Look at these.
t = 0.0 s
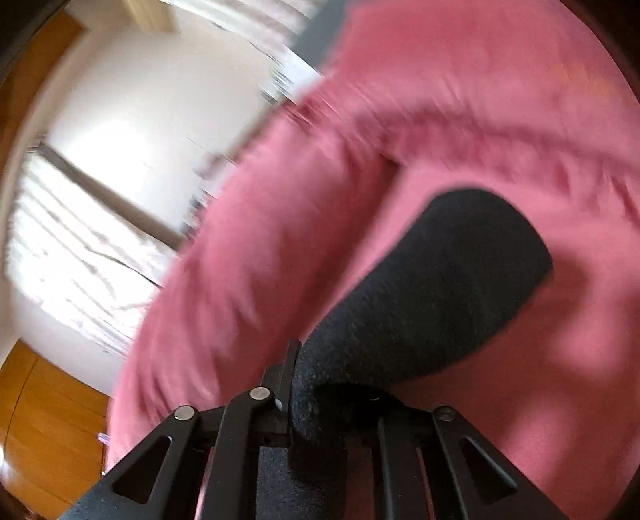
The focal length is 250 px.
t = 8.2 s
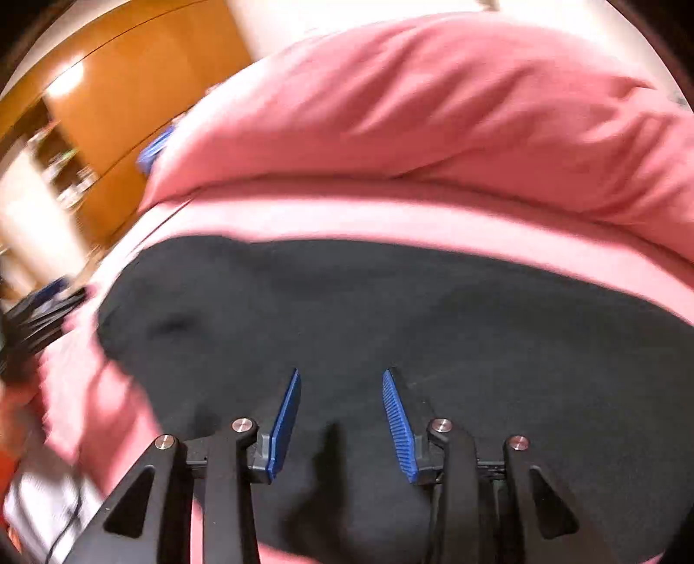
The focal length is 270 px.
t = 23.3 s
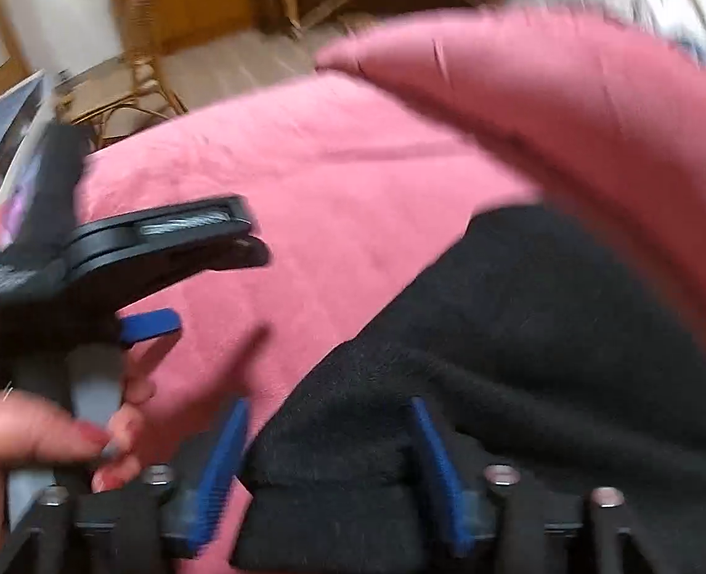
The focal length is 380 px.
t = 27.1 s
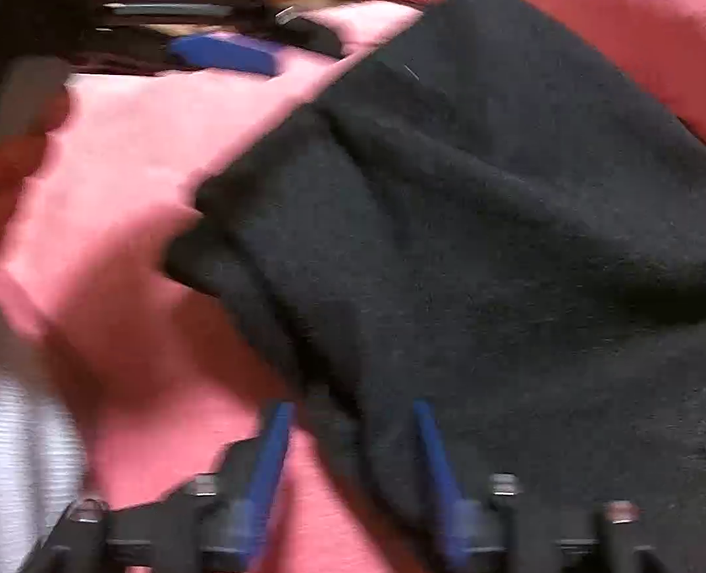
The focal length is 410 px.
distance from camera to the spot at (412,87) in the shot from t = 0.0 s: 237 mm
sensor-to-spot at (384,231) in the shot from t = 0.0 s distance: 338 mm
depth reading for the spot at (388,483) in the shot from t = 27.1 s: 102 mm
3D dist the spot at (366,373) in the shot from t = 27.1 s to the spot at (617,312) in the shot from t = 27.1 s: 91 mm
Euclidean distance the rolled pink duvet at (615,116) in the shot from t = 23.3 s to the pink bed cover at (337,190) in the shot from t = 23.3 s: 296 mm
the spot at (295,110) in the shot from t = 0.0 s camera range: 412 mm
